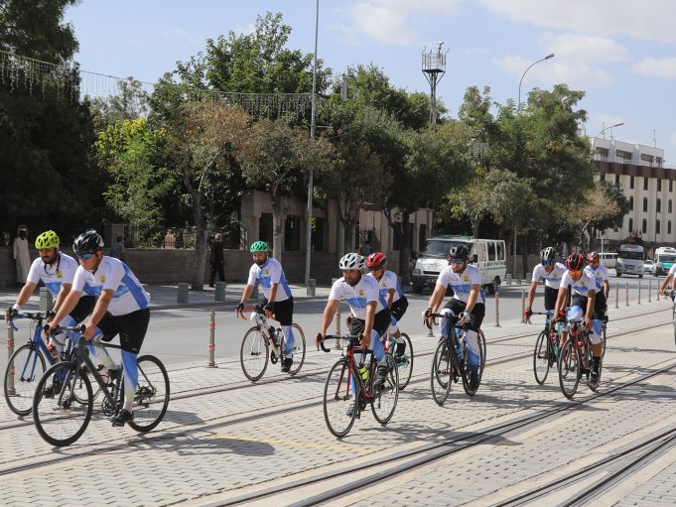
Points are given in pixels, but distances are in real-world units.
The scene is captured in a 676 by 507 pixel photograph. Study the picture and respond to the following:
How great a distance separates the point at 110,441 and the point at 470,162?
40520 millimetres

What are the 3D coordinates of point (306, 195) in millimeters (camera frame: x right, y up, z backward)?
(-1342, 2423, -46254)

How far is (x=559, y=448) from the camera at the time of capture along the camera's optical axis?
31.1ft

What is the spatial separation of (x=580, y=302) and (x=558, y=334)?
3.29 ft

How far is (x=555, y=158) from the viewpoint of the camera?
57418mm

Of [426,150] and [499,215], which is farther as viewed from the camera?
[499,215]

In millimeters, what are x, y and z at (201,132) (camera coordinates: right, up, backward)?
(-4171, 3685, -33399)

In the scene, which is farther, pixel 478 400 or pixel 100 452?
pixel 478 400

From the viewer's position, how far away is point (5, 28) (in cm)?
3199

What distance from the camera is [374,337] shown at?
398 inches

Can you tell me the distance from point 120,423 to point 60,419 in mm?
638

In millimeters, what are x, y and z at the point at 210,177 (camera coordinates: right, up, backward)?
(-4940, 2970, -42623)

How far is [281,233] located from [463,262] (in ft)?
88.7

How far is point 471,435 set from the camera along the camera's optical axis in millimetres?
10023

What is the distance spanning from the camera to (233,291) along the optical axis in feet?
120

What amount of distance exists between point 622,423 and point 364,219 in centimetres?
4657

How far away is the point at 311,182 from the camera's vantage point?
38.5m

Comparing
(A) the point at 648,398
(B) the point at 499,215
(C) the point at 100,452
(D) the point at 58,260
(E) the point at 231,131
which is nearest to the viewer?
(C) the point at 100,452

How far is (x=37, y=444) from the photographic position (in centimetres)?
893

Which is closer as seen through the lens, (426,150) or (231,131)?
(231,131)

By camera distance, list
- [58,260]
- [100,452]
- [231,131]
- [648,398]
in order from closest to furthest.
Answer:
1. [100,452]
2. [58,260]
3. [648,398]
4. [231,131]

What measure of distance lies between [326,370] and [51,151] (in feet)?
73.1

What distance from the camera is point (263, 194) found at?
45.1 meters
